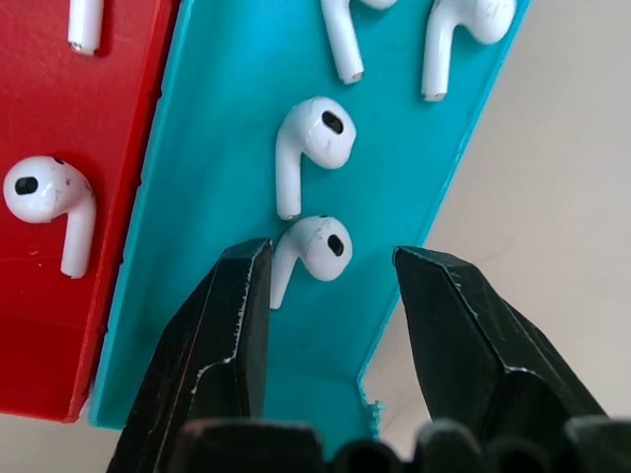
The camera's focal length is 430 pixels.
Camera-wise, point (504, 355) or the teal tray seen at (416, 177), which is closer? Point (504, 355)
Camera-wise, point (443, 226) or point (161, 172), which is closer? Point (161, 172)
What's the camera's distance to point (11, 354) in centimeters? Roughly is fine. 10 centimetres
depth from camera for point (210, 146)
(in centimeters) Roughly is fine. 10 centimetres
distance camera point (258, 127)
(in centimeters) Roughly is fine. 10 centimetres
